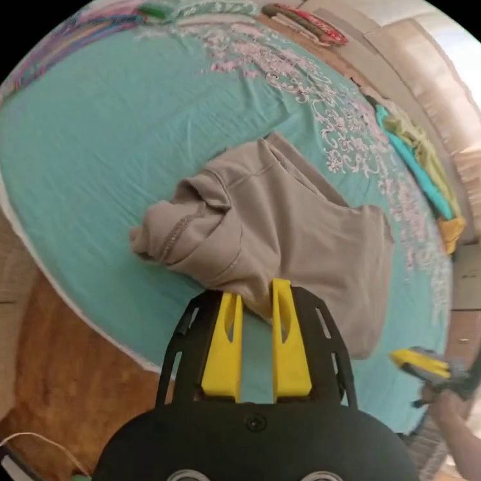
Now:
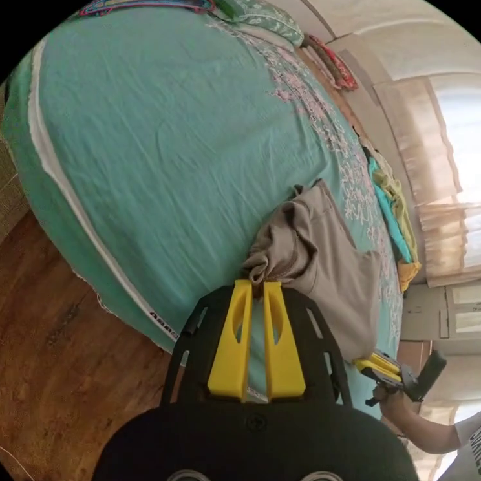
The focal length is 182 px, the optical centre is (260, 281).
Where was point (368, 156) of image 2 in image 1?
[374, 104]
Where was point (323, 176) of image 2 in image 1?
[279, 130]
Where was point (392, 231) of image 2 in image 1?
[422, 183]
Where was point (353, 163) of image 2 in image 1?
[345, 111]
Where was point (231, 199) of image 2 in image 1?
[129, 198]
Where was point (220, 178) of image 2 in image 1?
[120, 184]
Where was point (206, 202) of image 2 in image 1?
[105, 210]
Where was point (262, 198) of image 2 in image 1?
[169, 182]
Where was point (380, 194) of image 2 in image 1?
[397, 143]
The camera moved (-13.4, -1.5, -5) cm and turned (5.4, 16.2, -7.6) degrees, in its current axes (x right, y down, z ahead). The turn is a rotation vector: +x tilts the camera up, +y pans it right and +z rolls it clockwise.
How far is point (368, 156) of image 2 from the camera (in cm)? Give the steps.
Same point in image 1: (374, 104)
Lens distortion: too large to triangulate
Depth ~ 77.7 cm
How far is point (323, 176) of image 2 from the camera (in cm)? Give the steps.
Same point in image 1: (279, 130)
Lens distortion: too large to triangulate
Depth ~ 33.1 cm
